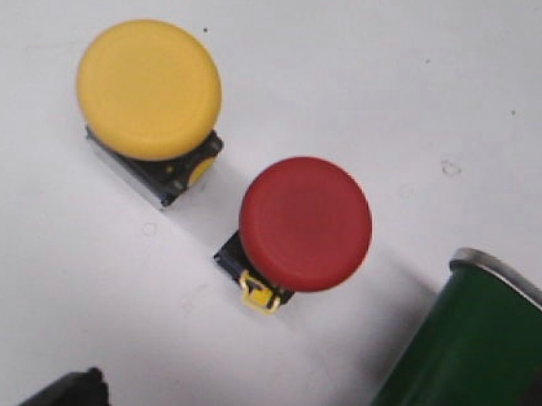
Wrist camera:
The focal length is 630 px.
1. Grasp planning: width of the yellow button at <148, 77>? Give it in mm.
37 mm
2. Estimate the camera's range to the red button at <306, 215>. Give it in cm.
17.8 cm
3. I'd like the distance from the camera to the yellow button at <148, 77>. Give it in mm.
172 mm
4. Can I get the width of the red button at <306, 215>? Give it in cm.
3.7 cm
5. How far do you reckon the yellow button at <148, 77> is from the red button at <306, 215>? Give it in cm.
5.6 cm
